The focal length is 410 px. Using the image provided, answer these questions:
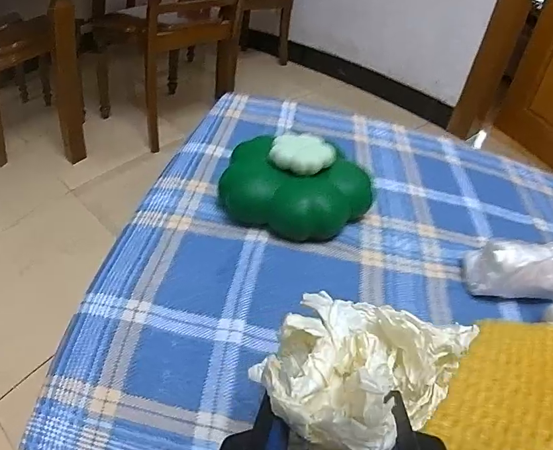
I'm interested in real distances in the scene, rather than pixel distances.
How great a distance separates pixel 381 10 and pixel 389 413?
202.0cm

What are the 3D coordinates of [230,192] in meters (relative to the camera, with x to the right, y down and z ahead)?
(-0.026, -0.019, 0.230)

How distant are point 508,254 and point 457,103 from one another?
68.24 inches

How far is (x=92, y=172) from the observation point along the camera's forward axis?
124.2 centimetres

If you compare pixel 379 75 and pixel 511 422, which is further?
pixel 379 75

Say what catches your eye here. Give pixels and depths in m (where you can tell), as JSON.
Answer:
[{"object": "yellow foam net", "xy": [529, 395]}, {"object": "crumpled tissue", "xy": [357, 369], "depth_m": 0.100}, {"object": "green flower-shaped box", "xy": [297, 193], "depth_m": 0.223}]

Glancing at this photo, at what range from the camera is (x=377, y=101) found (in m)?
1.91

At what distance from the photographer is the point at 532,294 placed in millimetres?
207

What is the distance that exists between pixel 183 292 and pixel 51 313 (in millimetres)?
814

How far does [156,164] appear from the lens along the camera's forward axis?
1305mm

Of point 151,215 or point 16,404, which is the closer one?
point 151,215

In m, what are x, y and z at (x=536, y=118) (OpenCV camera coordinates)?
(1.273, -0.602, 1.722)

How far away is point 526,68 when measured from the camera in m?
1.69

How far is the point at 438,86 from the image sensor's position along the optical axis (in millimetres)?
1726

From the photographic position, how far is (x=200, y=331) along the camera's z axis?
0.584ft

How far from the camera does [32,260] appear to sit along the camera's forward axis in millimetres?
943

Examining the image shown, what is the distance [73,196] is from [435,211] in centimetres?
114.5

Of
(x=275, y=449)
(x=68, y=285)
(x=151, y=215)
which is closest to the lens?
(x=275, y=449)
